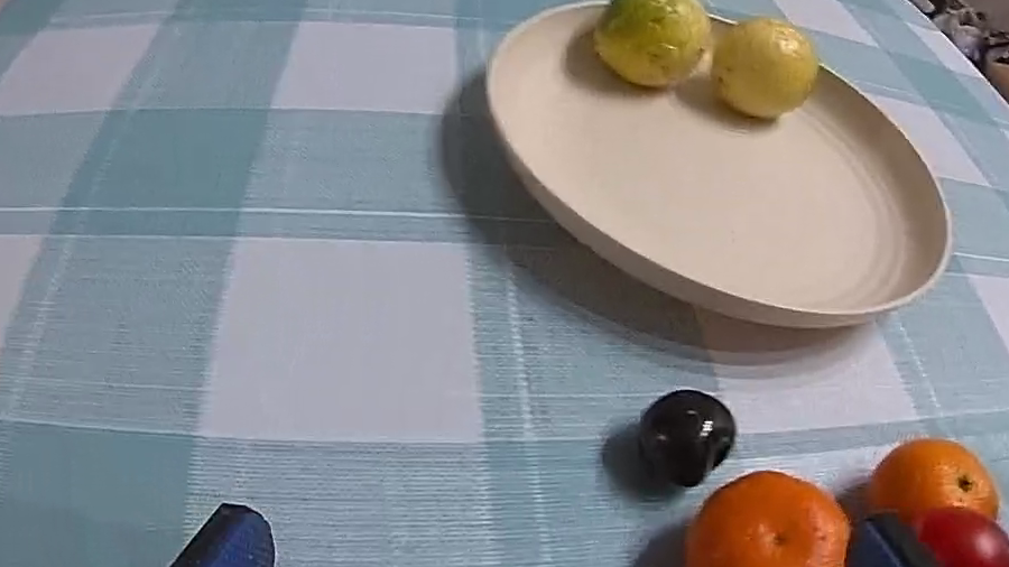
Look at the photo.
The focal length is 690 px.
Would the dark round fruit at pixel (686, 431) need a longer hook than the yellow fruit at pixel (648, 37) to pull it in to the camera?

No

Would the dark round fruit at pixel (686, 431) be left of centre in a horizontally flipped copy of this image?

Yes

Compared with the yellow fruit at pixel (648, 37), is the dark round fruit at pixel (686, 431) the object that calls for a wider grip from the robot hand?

No

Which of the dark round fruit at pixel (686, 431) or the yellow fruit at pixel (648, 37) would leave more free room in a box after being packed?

The dark round fruit

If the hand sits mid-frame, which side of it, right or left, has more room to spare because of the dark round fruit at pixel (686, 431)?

Left

